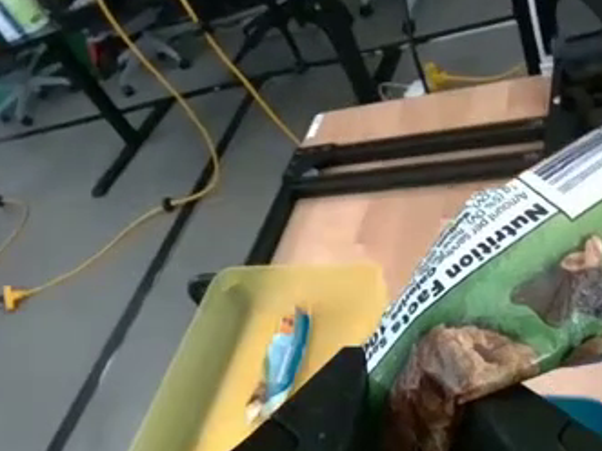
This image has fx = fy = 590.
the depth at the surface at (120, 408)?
Approximately 1.886 metres
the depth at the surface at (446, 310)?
Approximately 0.084 metres
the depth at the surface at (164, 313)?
Approximately 2.145 metres
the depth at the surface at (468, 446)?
Approximately 0.078 metres
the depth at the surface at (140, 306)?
Approximately 2.248 metres
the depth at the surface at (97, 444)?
Approximately 1.817 metres
